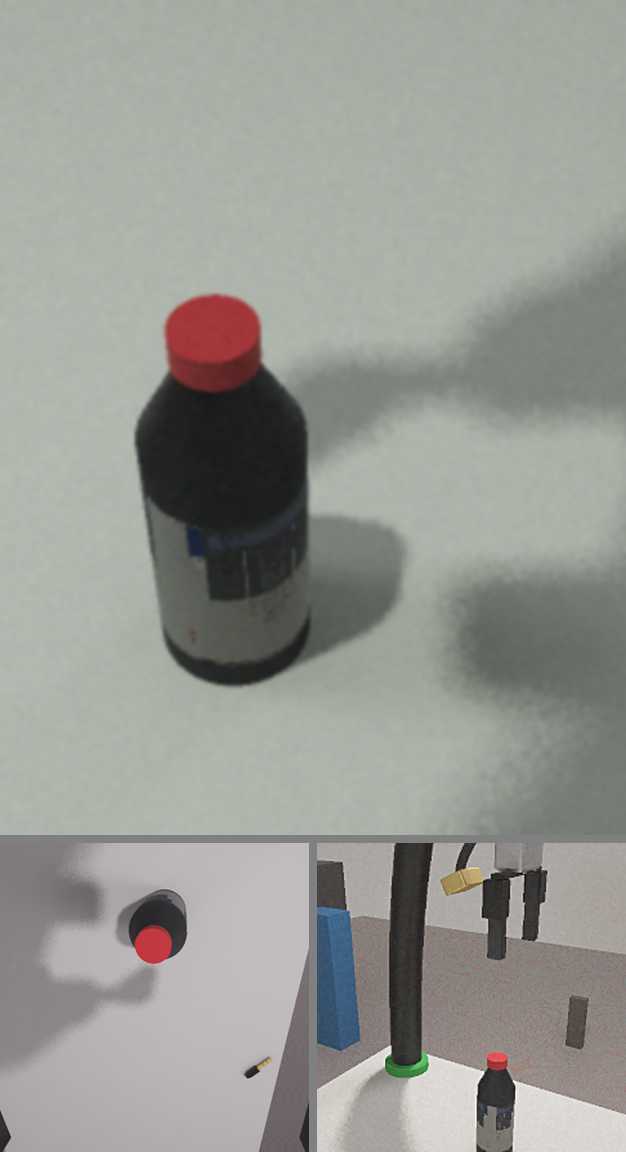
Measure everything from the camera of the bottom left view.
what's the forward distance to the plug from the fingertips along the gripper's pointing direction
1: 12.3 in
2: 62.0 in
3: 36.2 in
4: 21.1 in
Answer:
1: 12.3 in
